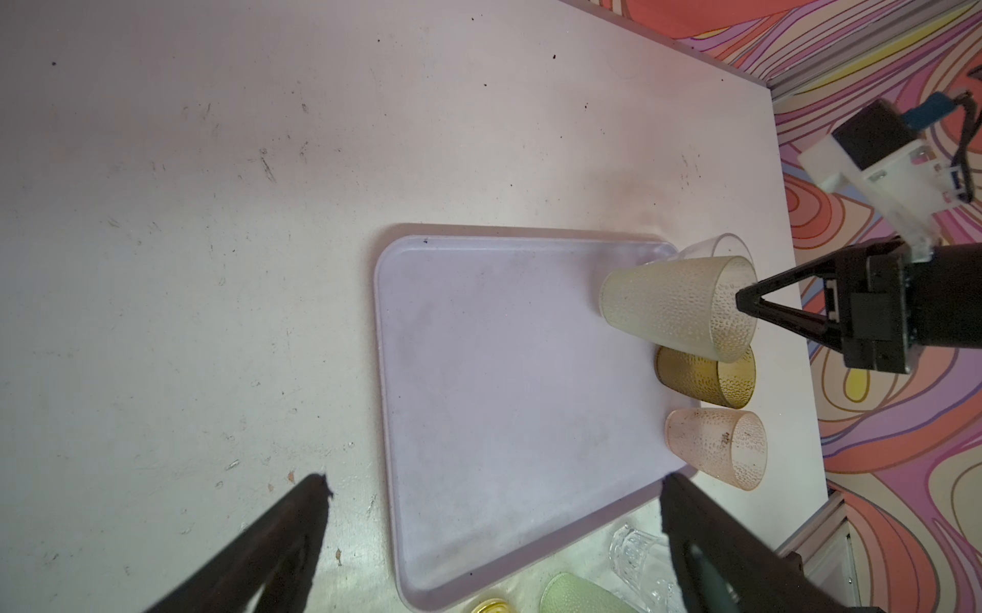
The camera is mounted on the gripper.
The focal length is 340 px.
Query: How far must the arm move sideways so the gripper is aligned with the tray at column 527, row 403?
A) 3 cm left
B) 3 cm right
Result: B
Query: How far ahead of the fingertips, along the gripper's axis, is the tray at column 527, row 403?
A) 5 cm
B) 10 cm
C) 3 cm
D) 18 cm
Result: D
